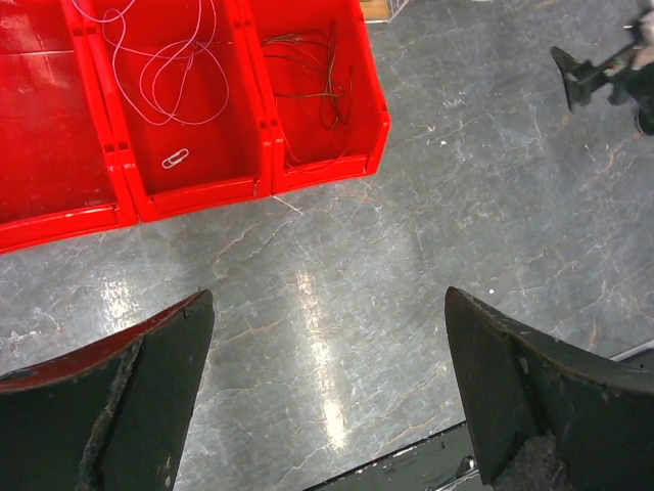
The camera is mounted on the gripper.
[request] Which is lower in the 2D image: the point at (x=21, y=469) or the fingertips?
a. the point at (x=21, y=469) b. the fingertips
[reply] a. the point at (x=21, y=469)
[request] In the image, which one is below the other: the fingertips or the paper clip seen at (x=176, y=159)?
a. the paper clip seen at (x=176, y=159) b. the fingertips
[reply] b. the fingertips
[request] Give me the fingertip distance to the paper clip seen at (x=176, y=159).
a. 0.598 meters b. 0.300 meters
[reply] b. 0.300 meters
